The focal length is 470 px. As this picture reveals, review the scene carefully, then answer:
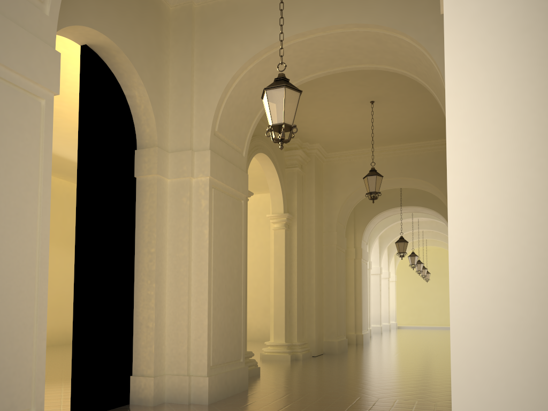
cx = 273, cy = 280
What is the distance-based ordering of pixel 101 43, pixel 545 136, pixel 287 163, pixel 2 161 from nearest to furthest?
pixel 545 136
pixel 2 161
pixel 101 43
pixel 287 163

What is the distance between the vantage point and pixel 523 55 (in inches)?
71.4

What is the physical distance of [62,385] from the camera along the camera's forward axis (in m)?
8.96

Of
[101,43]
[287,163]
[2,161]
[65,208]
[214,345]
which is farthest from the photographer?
[65,208]

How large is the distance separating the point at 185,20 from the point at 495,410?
7.91 m

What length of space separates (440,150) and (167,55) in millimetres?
9578

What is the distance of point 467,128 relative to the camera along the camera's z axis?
187 centimetres

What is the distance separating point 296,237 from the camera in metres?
14.0

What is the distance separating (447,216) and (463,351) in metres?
17.9

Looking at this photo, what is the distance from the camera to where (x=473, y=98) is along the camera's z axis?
6.14ft

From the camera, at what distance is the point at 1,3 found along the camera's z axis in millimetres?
4064

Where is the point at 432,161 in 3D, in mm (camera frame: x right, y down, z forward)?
(4871, -3646, 14434)

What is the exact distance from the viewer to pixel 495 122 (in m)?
1.84

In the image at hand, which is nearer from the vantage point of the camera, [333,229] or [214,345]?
[214,345]

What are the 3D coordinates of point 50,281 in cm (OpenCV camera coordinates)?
(-878, 6, 1842)

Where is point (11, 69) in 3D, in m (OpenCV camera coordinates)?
(-2.31, -1.85, 4.12)

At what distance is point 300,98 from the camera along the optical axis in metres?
11.4

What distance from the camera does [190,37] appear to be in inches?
301

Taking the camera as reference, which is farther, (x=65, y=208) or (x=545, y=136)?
(x=65, y=208)

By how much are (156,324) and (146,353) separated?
0.47 metres

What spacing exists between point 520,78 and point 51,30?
14.7 ft

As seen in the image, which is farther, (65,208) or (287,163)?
(65,208)

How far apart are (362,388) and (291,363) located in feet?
13.5
